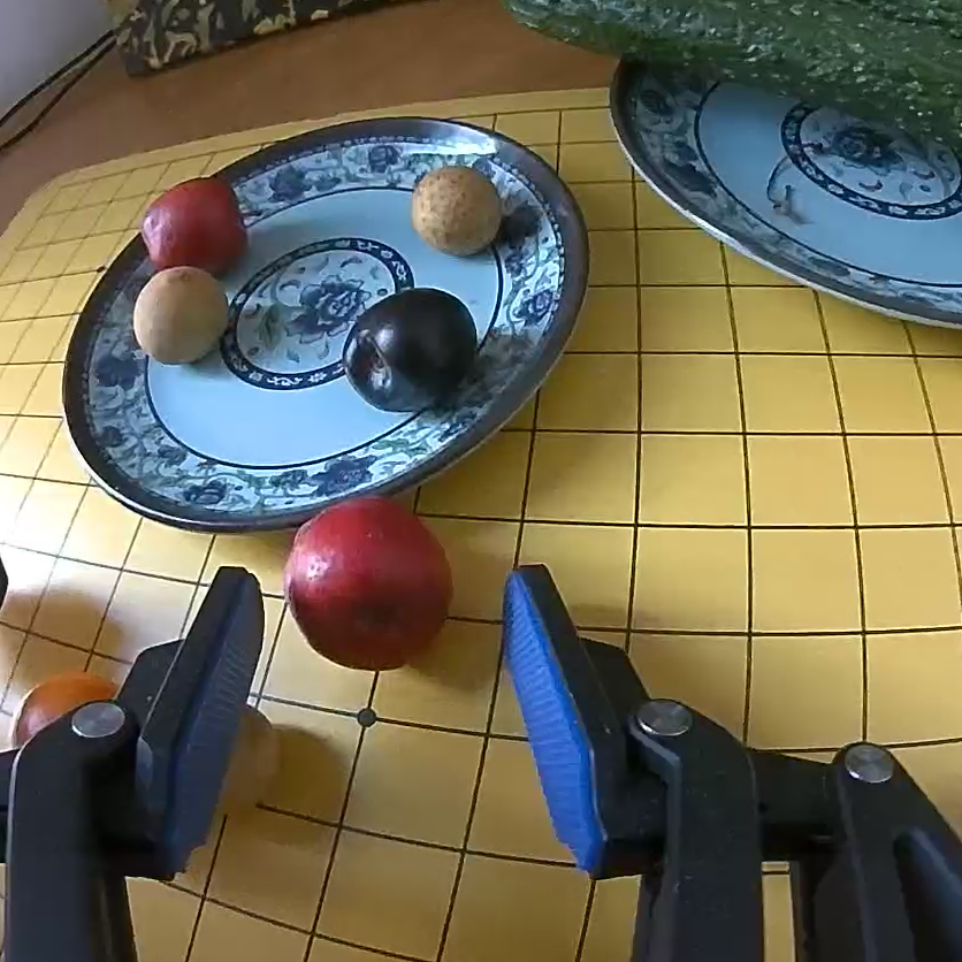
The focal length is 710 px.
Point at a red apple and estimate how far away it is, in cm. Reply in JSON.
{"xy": [368, 582], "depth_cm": 11.4}
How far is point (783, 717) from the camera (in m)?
0.10
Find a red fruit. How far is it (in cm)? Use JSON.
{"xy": [192, 223], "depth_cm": 19.4}
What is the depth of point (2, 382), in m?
0.23
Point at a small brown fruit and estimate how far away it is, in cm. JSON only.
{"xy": [261, 753], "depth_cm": 11.1}
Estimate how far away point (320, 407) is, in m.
0.17
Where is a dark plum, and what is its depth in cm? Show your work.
Pixel: (411, 346)
Opposite edges: (345, 372), (477, 332)
Apparent span = sqrt((477 - 345)^2 + (372 - 332)^2) = 138 px
Physical span ≈ 3.0 cm
Distance = focal length * physical span / apparent span = 710 * 3.0 / 138 = 15.4 cm
